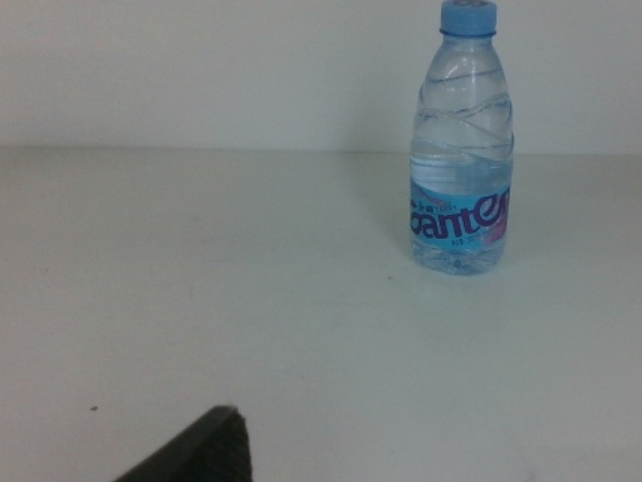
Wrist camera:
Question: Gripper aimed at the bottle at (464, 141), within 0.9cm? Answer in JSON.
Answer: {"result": false}

